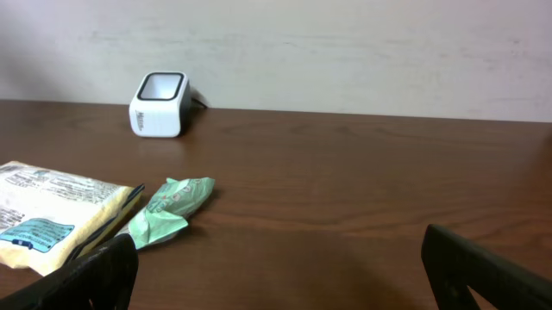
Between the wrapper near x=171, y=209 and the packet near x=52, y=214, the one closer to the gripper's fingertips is the wrapper.
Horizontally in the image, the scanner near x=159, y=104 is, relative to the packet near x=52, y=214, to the right.
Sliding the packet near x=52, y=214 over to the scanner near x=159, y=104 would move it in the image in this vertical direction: up.
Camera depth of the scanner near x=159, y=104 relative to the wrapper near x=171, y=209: farther.
